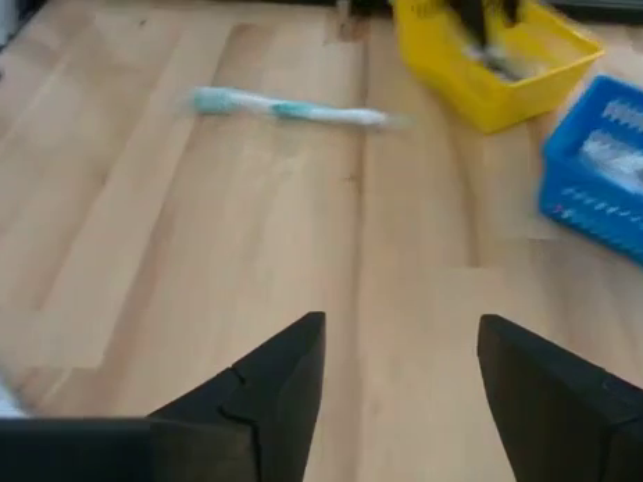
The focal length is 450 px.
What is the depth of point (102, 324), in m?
0.25
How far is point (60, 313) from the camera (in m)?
0.26
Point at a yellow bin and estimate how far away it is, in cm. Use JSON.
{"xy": [497, 103], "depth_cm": 33.3}
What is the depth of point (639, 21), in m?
0.49
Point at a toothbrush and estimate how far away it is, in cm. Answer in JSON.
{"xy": [215, 99], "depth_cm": 36.0}
